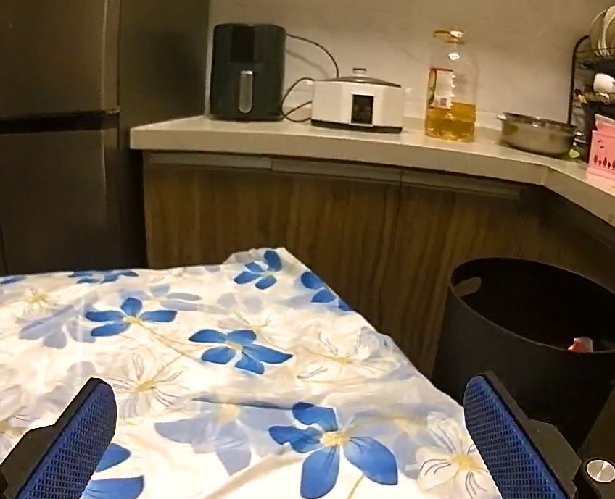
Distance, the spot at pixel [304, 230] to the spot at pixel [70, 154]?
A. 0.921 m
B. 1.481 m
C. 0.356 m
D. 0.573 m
D
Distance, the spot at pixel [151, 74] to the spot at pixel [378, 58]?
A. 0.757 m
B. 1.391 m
A
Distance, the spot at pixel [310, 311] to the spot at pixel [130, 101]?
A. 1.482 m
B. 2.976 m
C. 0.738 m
C
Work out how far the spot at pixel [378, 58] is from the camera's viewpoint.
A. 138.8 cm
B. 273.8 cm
A
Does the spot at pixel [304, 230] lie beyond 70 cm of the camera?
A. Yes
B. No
A
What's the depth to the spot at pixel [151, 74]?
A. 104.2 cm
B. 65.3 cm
A
